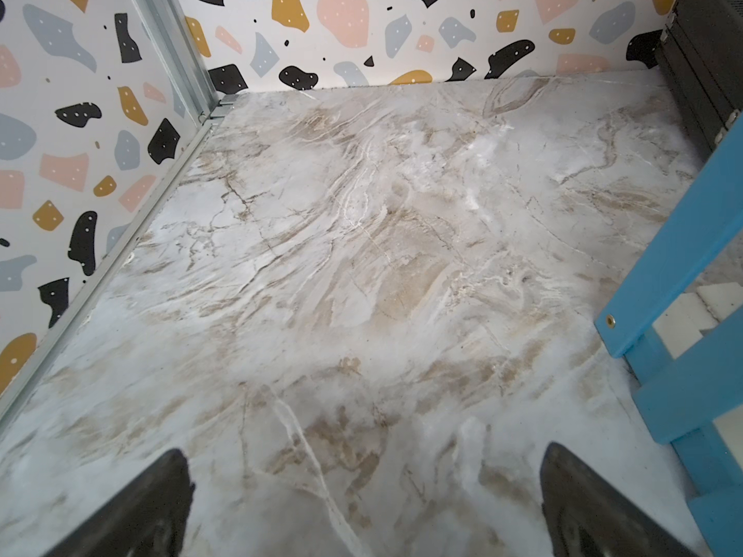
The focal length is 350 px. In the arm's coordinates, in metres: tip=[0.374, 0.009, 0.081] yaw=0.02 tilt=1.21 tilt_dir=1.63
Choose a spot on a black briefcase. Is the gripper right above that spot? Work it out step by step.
Black briefcase: pixel (723, 40)
Spot straight below the gripper: (381, 512)
Offset right in the picture ≈ 0.253 m
Offset up in the picture ≈ 0.247 m
Picture right, in the arm's axes = (cos(yaw), sin(yaw)) = (cos(0.02), sin(0.02)) = (1.000, 0.020)
Picture up, in the arm's axes = (-sin(yaw), cos(yaw)) = (-0.020, 1.000)
Move = offset right × picture right + offset up × picture up = 0.253 × (1.000, 0.020) + 0.247 × (-0.020, 1.000) = (0.248, 0.252) m
Goal = tip + move = (0.374, 0.009) + (0.248, 0.252) = (0.622, 0.261) m
Length of the move = √(0.248² + 0.252²) = 0.354 m
Lined up (within 0.02 m)? 0.354 ≥ 0.02, so no
